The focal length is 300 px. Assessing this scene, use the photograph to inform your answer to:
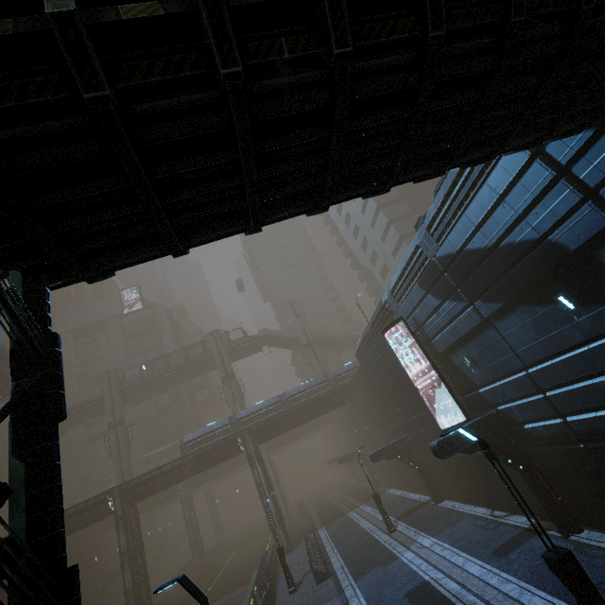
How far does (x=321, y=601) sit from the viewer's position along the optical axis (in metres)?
16.5

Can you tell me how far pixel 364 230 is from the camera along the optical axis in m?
48.5

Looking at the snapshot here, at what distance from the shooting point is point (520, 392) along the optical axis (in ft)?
40.4

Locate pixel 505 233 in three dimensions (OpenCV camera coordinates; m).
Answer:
(7.07, -2.42, 10.55)

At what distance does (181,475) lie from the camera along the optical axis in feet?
104

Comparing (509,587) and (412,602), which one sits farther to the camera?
(412,602)

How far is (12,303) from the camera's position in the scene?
13.2 ft

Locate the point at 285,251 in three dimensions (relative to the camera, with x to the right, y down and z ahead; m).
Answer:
(-4.45, -12.87, 77.00)

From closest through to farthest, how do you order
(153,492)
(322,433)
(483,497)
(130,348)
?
(483,497) → (153,492) → (130,348) → (322,433)

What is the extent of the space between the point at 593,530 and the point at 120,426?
161 feet

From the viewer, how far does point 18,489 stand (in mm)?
3529

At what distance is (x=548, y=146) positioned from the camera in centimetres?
839

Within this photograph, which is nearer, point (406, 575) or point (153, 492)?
point (406, 575)

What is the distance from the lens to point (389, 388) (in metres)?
24.6

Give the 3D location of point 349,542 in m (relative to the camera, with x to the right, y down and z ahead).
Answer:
(3.68, 18.83, 23.77)

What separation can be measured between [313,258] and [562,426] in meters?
67.5

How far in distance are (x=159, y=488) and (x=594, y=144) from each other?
3928 cm

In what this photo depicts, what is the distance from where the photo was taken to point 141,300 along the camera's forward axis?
225 ft

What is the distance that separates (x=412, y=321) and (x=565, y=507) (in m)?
9.98

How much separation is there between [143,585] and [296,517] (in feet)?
76.7

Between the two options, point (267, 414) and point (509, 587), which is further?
point (267, 414)

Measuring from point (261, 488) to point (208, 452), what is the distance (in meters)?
6.67

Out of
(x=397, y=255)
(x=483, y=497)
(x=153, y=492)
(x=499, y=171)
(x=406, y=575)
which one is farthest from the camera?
(x=397, y=255)
